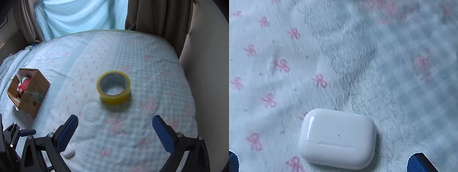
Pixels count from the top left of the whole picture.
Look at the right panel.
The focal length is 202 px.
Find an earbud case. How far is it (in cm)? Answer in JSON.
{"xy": [337, 138], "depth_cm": 13.7}
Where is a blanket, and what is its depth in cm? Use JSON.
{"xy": [356, 53], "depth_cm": 17.8}
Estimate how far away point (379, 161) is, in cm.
14.1
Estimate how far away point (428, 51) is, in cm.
17.7
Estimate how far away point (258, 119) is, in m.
0.156
